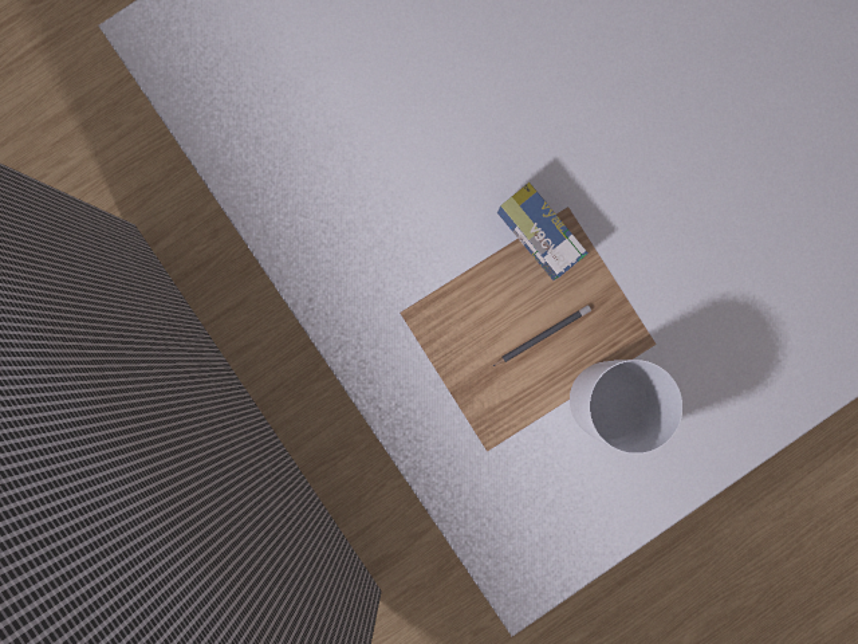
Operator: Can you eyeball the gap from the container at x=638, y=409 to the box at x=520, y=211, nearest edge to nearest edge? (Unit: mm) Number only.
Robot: 118
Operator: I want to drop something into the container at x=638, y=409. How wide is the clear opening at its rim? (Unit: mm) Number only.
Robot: 103
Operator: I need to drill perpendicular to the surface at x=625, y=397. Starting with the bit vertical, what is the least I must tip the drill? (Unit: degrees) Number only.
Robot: 0
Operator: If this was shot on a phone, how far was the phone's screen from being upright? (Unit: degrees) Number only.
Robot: 88
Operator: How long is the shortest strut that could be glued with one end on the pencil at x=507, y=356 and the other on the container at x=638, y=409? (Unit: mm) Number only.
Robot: 60
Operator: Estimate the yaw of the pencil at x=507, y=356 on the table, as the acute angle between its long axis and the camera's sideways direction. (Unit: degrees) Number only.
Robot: 31
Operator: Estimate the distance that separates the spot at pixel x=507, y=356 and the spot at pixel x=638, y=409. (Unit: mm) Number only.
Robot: 183
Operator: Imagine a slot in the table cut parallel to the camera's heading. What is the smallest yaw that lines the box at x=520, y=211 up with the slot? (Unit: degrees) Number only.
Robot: 41
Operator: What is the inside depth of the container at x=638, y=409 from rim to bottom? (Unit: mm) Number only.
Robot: 154
